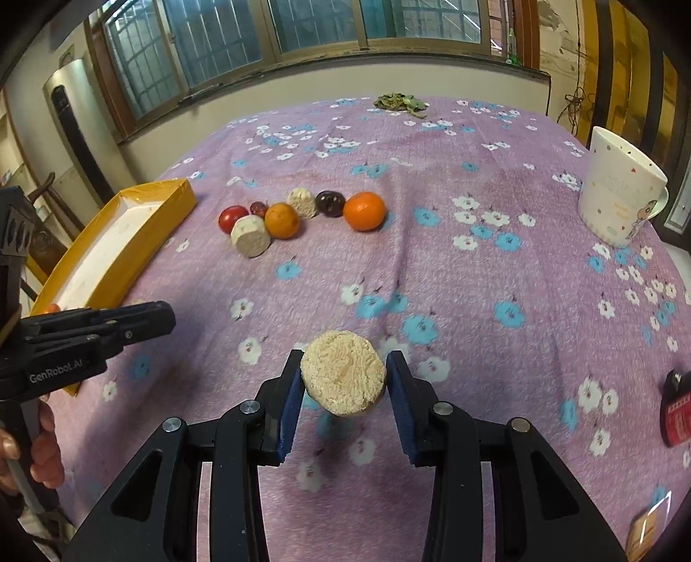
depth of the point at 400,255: 19.6 centimetres
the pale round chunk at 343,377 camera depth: 9.9 centimetres
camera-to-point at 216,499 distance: 4.1 centimetres
